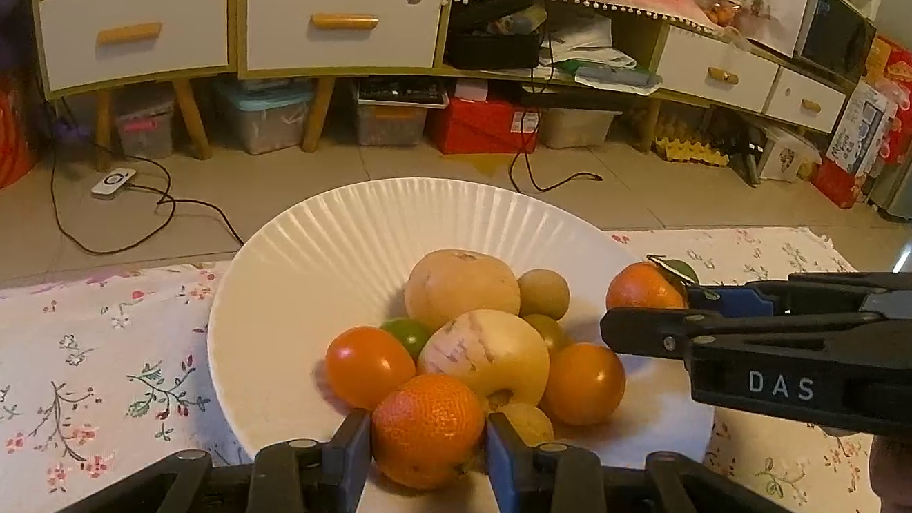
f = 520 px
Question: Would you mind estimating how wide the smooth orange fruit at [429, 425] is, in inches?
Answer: Maybe 1.2 in.

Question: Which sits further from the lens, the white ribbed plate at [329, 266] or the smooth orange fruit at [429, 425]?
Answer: Farther: the white ribbed plate

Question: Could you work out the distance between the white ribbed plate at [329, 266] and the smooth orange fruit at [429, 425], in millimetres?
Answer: My estimate is 115 mm.

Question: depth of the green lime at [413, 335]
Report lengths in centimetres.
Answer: 20.6 cm from the camera.

